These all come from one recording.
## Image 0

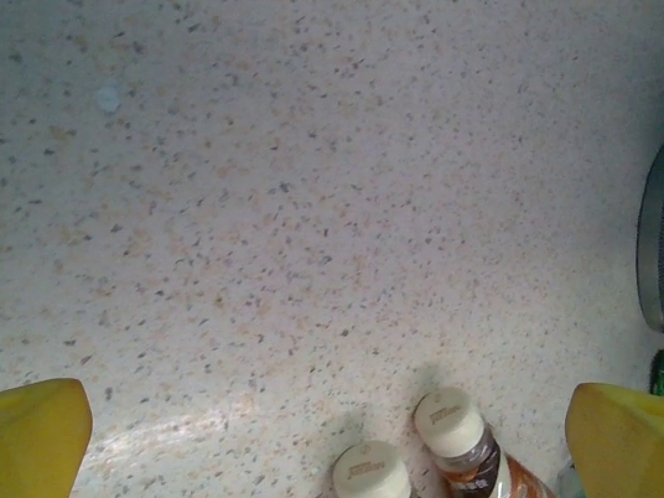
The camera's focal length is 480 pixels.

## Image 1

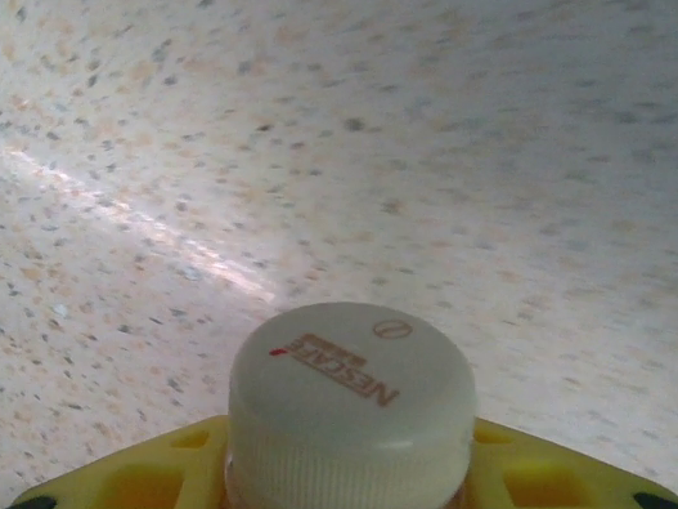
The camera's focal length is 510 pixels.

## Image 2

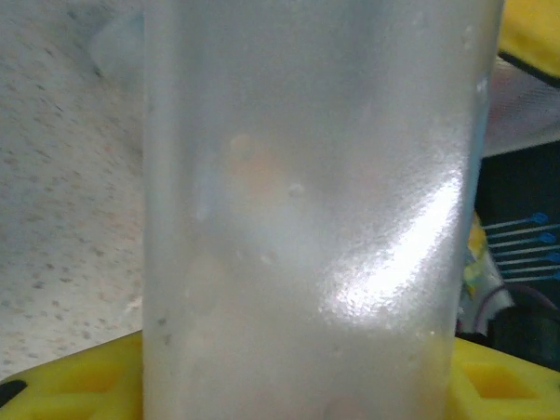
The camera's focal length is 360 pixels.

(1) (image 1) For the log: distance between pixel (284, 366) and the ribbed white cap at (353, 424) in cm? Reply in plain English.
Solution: Looks like 1.3 centimeters.
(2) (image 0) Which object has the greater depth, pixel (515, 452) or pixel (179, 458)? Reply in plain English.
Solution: That's pixel (515, 452).
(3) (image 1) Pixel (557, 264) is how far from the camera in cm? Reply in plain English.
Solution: 14.6 centimeters.
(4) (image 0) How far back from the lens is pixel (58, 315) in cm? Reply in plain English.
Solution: 14.3 centimeters from the camera.
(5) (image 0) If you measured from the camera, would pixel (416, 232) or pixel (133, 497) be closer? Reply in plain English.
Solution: Going with pixel (133, 497).
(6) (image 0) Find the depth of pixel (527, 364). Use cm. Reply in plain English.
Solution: Close to 34.2 centimeters.
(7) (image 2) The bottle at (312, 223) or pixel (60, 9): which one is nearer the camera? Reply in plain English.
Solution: The closer one is the bottle at (312, 223).
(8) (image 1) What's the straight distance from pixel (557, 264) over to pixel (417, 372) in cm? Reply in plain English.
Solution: I'd say 9.5 centimeters.
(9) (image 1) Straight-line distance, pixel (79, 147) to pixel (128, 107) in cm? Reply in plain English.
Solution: I'd say 1.7 centimeters.
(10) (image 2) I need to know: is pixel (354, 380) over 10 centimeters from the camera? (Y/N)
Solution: N.
